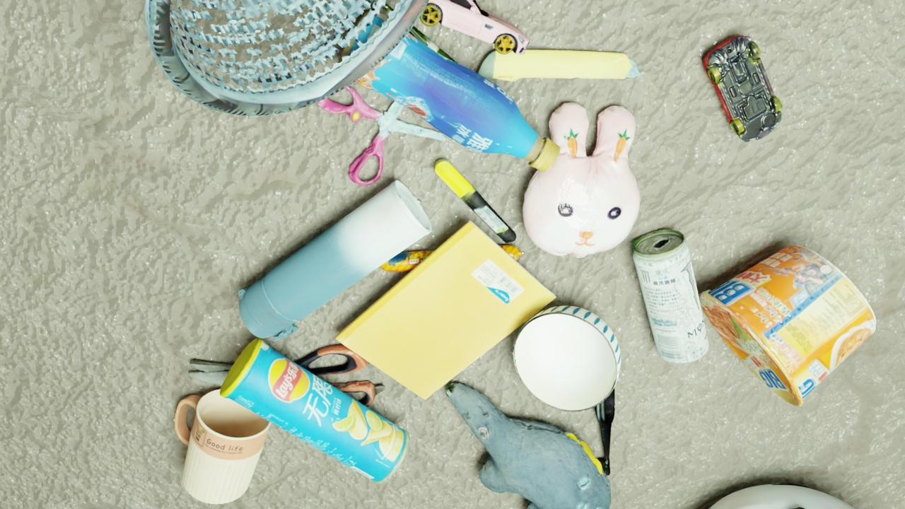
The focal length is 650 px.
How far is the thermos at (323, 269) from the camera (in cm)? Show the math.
Edge pixels: (245, 326), (420, 201)
True size across the view ≈ 22.4 cm
Apparent size = √((420 − 245)² + (326 − 201)²) = 215 px
Distance from the camera = focal length × true size / apparent size = 650 × 22.4 / 215 = 67.7 cm
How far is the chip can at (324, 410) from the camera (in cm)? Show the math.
Edge pixels: (234, 363), (403, 457)
True size across the view ≈ 21.8 cm
Apparent size = √((403 − 234)² + (457 − 363)²) = 193 px
Distance from the camera = focal length × true size / apparent size = 650 × 21.8 / 193 = 73.4 cm
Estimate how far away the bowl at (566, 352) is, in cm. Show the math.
Edge pixels: (513, 358), (620, 358)
True size across the view ≈ 12.0 cm
Apparent size = 620 − 513 = 107 px
Distance from the camera = focal length × true size / apparent size = 650 × 12.0 / 107 = 72.9 cm
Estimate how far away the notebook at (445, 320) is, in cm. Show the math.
Edge pixels: (381, 372), (512, 258)
True size across the view ≈ 19.3 cm
Apparent size = √((512 − 381)² + (372 − 258)²) = 174 px
Distance from the camera = focal length × true size / apparent size = 650 × 19.3 / 174 = 72.1 cm
